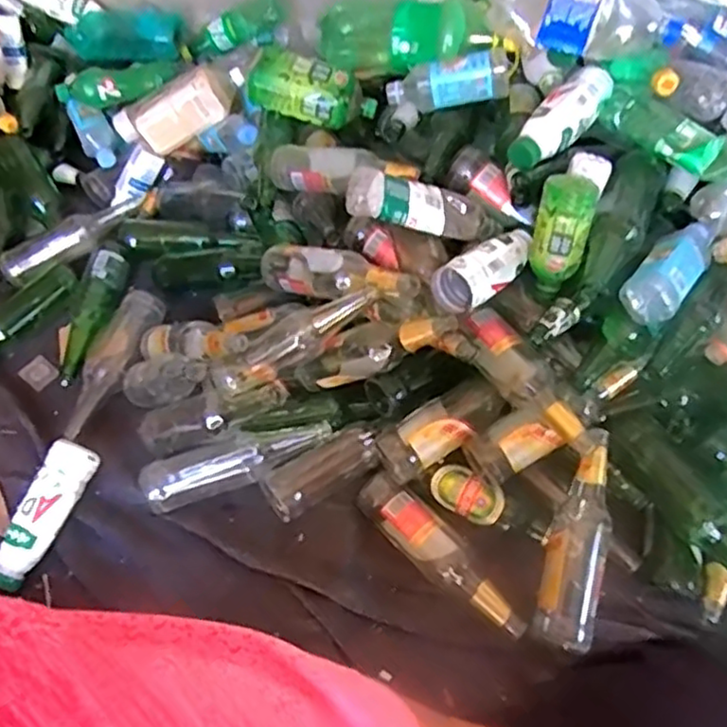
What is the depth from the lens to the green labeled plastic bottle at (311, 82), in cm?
111.4
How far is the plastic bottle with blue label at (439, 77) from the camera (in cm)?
97.3
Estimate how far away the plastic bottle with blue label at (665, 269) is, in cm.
84.4
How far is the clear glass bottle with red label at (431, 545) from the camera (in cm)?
86.6
